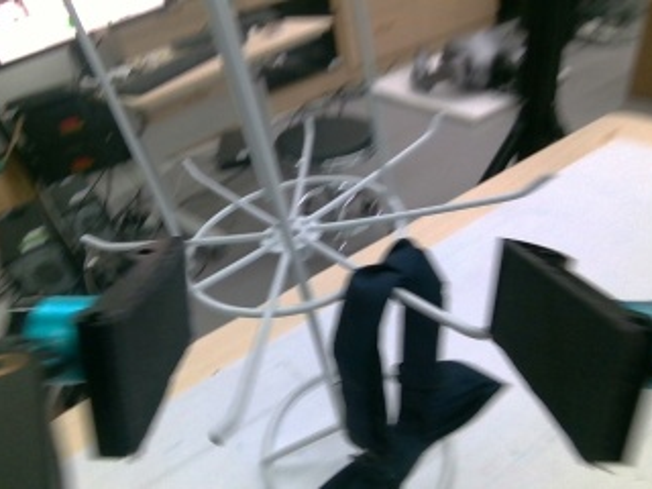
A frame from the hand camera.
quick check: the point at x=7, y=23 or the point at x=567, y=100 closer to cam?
The point at x=7, y=23.
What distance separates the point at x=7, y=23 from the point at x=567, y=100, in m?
2.36 meters.
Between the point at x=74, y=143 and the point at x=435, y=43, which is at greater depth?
The point at x=435, y=43.
